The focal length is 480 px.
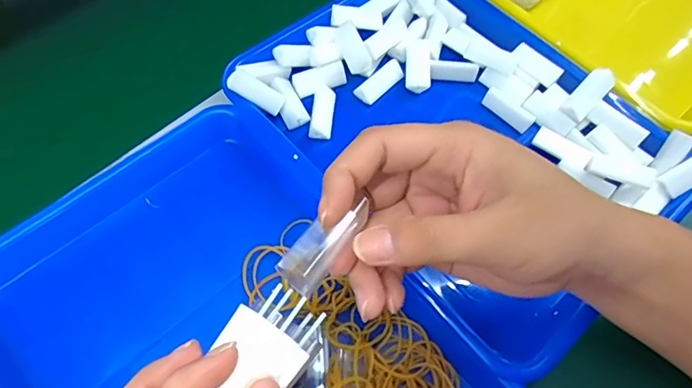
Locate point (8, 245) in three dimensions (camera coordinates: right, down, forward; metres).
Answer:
(-0.235, 0.036, 0.337)

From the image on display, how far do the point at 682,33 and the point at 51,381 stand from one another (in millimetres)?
730

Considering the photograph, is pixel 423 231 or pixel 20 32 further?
pixel 20 32

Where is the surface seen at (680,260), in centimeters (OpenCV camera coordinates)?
(17.6, 3.5, 25.5)

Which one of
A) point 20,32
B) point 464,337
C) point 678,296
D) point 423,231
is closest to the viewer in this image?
point 423,231

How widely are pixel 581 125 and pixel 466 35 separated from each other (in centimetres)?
13.0

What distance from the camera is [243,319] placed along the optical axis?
0.756 feet

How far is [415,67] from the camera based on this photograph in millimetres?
420

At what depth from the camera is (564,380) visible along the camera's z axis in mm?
332

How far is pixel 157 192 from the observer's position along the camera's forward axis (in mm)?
380

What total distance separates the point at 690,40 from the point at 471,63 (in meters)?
0.35

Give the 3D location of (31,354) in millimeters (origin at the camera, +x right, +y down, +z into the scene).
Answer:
(-207, 106, 319)

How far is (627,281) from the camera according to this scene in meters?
0.25

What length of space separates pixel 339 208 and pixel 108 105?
0.54 meters

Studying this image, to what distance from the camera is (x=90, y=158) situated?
2.111 ft

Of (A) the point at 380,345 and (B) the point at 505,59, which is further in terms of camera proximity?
(B) the point at 505,59

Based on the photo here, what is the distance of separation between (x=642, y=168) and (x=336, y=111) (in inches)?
9.59

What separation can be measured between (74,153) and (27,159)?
0.05 meters

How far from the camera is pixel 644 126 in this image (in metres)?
0.39

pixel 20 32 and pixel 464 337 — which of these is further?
pixel 20 32

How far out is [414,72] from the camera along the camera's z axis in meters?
0.42

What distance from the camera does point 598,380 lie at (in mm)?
326

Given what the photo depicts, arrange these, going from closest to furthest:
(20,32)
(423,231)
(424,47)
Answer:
(423,231)
(424,47)
(20,32)
